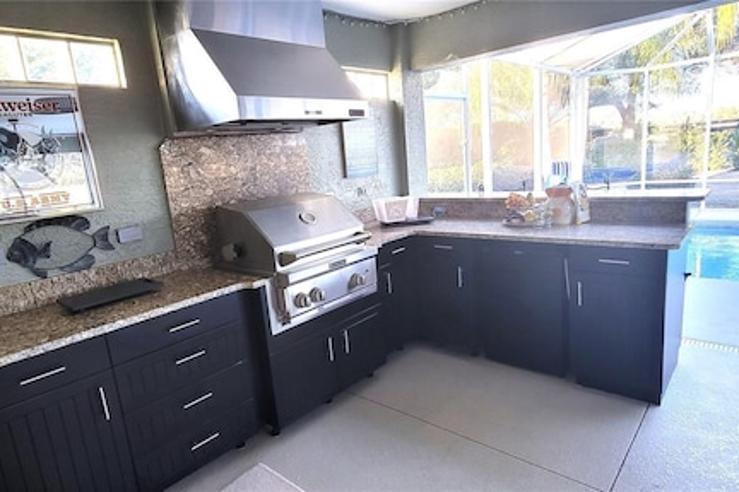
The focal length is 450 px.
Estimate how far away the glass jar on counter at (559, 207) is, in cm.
290.2
